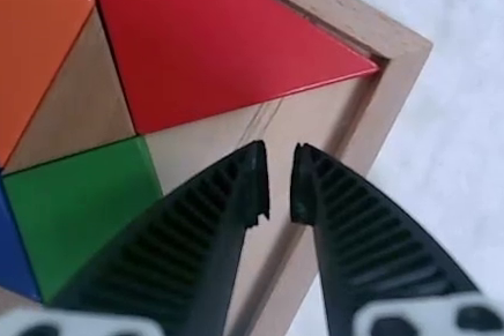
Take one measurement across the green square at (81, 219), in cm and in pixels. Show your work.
Physical size ≈ 3.8 cm
Edges: (23, 239), (160, 192)
Size in the image = √((160 - 23)² + (239 - 192)²) = 145 px
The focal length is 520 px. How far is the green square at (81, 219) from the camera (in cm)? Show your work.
Depth = focal length · physical size / size in the image = 520 · 3.8 / 145 = 13.6 cm
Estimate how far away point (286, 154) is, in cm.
15.6
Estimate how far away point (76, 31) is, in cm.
14.2
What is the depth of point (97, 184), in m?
0.14
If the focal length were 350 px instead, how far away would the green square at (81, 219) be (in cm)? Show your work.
Depth = focal length · physical size / size in the image = 350 · 3.8 / 145 = 9.2 cm
